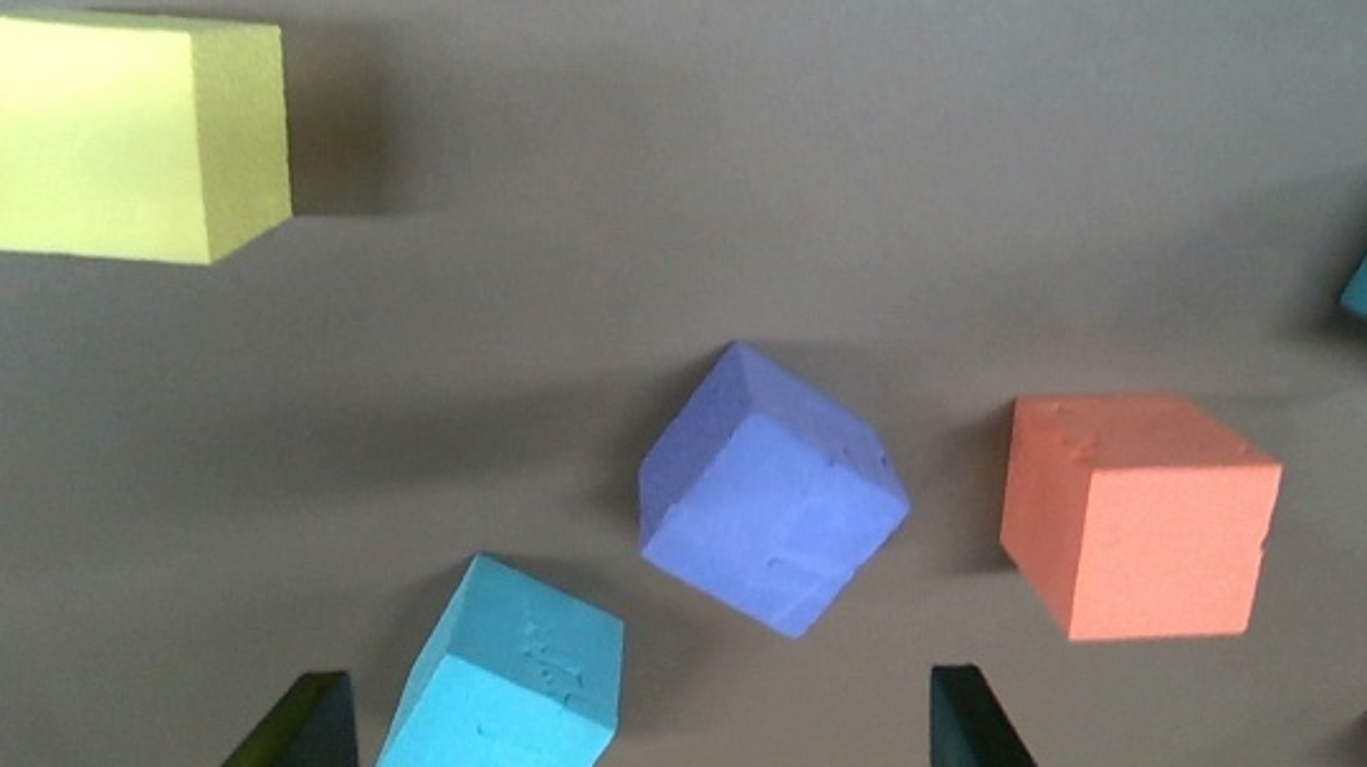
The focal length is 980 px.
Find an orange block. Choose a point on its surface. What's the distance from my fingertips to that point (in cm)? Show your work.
Where the fingertips would meet: pixel (645, 682), depth ≈ 16.4 cm
Orange block: pixel (1142, 512), depth ≈ 29.7 cm
Forward = object depth - fingertip depth = 29.7 - 16.4 = 13.3 cm
Right of the fingertips ≈ 14.3 cm
Down from the fingertips ≈ -0.3 cm
Total distance = √(forward² + right² + down²) = √(13.3² + 14.3² + (-0.3)²) = 19.5 cm
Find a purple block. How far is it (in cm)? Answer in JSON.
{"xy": [770, 487], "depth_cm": 29.0}
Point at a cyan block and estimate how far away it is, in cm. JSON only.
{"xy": [502, 697], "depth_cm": 30.9}
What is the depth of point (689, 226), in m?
0.322
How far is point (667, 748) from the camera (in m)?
0.390
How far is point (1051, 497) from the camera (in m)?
0.321
